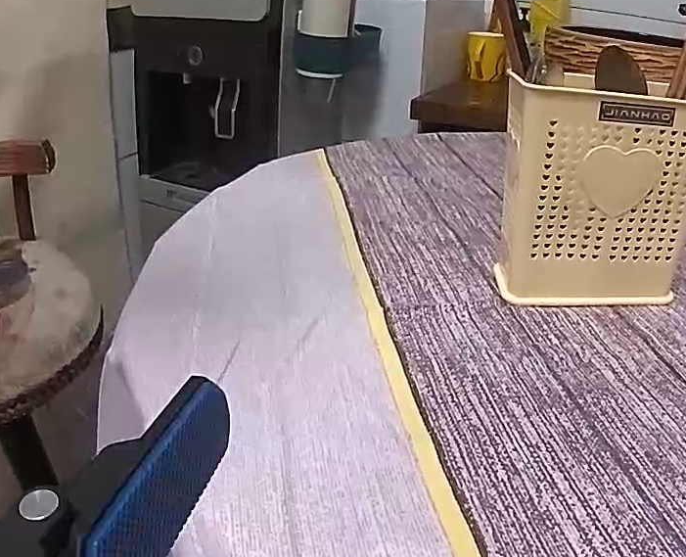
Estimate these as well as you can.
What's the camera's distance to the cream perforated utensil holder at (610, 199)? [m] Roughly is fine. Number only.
0.36

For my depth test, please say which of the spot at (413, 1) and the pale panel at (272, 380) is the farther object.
spot at (413, 1)

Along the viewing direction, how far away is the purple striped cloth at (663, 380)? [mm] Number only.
319

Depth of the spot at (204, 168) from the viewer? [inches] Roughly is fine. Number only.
43

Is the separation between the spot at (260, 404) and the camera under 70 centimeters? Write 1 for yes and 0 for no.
1

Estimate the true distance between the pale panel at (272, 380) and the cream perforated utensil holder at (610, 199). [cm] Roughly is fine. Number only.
24

